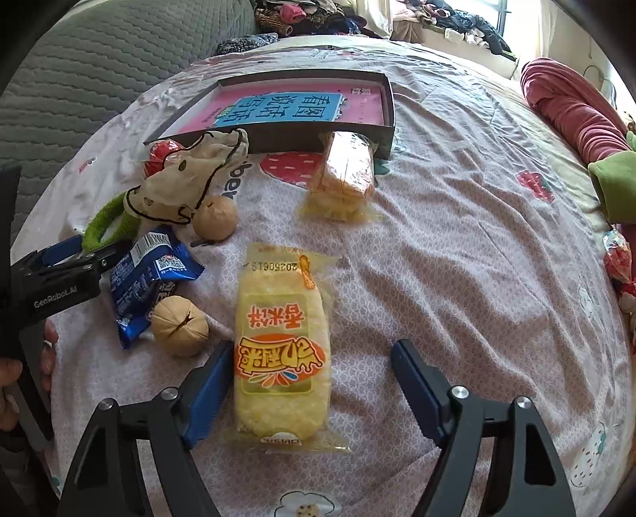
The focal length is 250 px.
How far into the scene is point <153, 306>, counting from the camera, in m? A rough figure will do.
Roughly 0.13 m.
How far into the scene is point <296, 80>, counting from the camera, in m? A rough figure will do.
Roughly 0.32 m.
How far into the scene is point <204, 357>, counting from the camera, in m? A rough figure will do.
Roughly 0.11 m.
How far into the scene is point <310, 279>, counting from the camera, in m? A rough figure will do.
Roughly 0.11 m.
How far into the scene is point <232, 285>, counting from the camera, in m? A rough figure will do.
Roughly 0.14 m.
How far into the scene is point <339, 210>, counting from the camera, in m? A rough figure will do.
Roughly 0.16 m.
